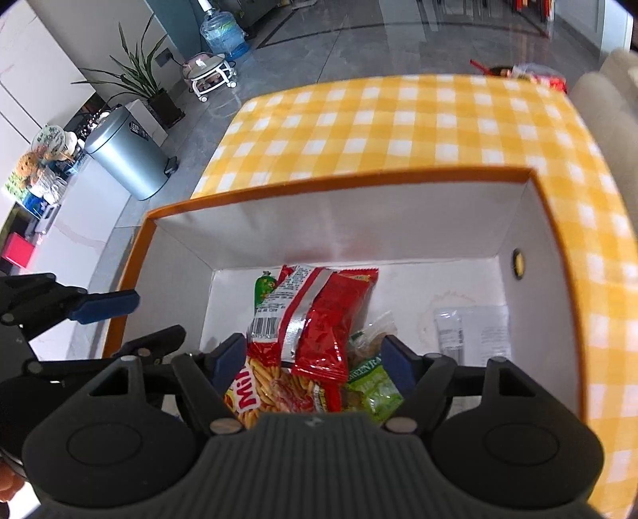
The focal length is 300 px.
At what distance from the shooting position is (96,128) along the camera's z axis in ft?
2.970

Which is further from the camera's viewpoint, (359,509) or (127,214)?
(127,214)

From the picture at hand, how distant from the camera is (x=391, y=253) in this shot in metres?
0.247

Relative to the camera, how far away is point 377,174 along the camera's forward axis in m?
0.167

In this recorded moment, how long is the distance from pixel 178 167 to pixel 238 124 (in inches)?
36.73

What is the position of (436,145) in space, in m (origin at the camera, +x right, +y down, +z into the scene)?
(0.142, -0.144, 0.307)

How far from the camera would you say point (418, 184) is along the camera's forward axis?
169mm

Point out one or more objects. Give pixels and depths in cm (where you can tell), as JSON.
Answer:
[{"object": "clear wrapper", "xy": [470, 323]}, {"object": "grey pedal bin", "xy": [127, 160], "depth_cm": 99.4}, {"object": "stick-snack packet", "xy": [258, 387], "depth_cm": 19.1}, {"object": "green tube-shaped snack", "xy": [264, 288]}, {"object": "green packet", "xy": [375, 387], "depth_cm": 19.0}, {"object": "barcode", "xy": [264, 327], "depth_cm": 21.0}]

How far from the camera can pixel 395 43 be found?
1.260 m

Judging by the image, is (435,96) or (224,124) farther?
(224,124)

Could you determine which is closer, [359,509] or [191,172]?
[359,509]

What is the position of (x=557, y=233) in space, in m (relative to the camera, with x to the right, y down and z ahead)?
(0.130, -0.020, 0.121)

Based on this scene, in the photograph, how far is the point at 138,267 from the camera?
0.700 ft

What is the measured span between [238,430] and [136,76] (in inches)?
72.05

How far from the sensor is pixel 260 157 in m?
0.384

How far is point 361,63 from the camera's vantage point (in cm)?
121.4

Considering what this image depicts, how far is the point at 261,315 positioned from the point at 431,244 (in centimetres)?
14.3

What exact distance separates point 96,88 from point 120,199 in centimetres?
71.6
